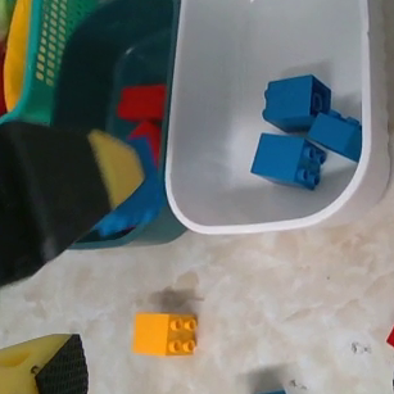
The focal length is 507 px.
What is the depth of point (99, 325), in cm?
48.1
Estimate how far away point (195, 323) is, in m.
0.41
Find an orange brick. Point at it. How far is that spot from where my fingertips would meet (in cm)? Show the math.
Where the fingertips would meet: pixel (242, 359), depth ≈ 9.3 cm
Orange brick: pixel (165, 334), depth ≈ 38.9 cm
Forward = object depth - fingertip depth = 38.9 - 9.3 = 29.6 cm
Right of the fingertips ≈ -5.8 cm
Down from the fingertips ≈ 9.3 cm
Straight-line distance = sqrt(forward^2 + right^2 + down^2) = sqrt(29.6^2 + (-5.8)^2 + 9.3^2) = 31.6 cm
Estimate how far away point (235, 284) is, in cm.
40.0
